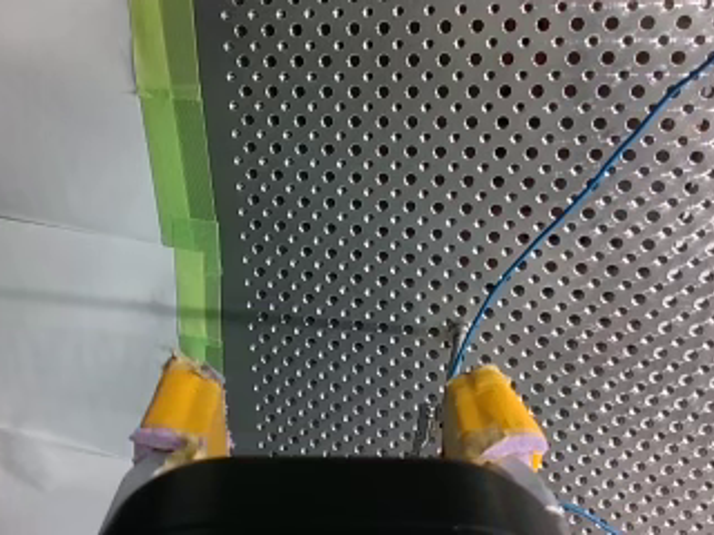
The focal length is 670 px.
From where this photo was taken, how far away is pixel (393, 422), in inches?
approximately 22.1 inches
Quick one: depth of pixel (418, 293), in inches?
approximately 20.2 inches
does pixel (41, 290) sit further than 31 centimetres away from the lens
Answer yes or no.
yes
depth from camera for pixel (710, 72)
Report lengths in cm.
approximately 41.9 centimetres
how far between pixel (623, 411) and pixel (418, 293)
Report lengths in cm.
approximately 17.7 centimetres
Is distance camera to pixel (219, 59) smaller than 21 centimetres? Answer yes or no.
no
